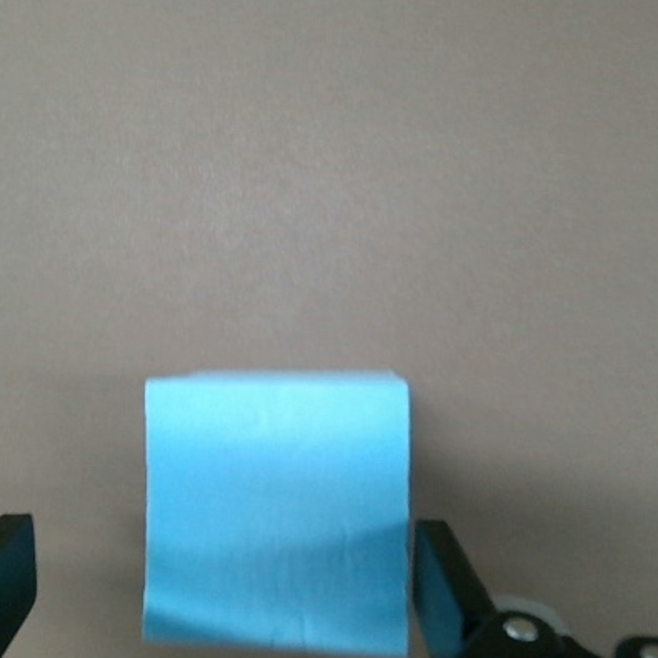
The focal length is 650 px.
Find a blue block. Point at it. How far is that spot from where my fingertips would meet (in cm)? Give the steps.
Where the fingertips would meet: at (230, 532), depth ≈ 16.4 cm
Blue block: at (277, 503), depth ≈ 14.8 cm
Ahead = object depth - fingertip depth = 14.8 - 16.4 = -1.6 cm
Right of the fingertips ≈ 1.2 cm
Down from the fingertips ≈ -1.2 cm
Distance = √(ahead² + right² + down²) = √((-1.6)² + 1.2² + (-1.2)²) = 2.3 cm
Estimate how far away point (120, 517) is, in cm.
20.6
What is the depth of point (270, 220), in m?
0.21
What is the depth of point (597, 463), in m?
0.19
